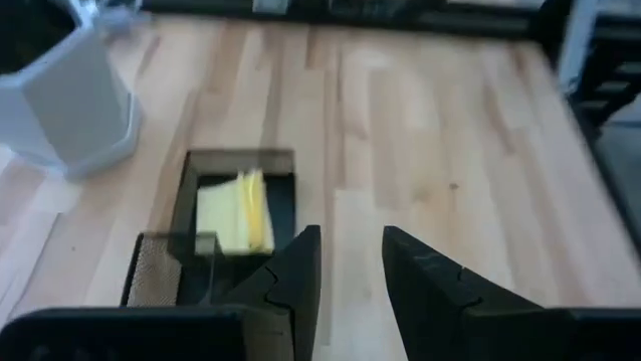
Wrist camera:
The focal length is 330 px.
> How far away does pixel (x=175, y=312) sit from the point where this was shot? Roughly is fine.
35 millimetres.
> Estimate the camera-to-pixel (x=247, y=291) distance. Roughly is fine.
63 millimetres.
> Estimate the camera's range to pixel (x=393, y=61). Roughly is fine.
463 millimetres.
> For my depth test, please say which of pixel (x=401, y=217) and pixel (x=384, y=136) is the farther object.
Pixel (x=384, y=136).
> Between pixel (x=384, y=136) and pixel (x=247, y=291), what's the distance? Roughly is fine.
352 millimetres.
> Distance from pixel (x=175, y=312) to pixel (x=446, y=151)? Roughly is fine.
392 millimetres.
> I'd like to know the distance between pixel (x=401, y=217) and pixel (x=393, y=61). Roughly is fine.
244 millimetres.
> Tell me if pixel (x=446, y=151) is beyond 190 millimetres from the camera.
Yep.
